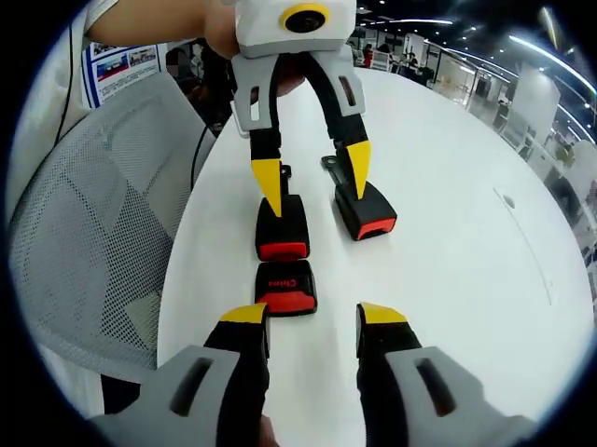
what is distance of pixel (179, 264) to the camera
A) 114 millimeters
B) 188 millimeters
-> B
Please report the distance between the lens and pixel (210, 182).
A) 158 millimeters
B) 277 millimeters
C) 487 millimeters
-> B
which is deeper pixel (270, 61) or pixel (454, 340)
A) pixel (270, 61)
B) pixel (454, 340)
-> B
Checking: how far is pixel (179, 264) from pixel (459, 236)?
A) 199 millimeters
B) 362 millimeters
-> B
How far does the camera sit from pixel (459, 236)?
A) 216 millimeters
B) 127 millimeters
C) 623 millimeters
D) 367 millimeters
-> A
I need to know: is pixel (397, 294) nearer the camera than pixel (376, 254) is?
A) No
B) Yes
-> B
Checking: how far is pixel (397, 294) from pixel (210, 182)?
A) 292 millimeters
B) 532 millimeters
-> A
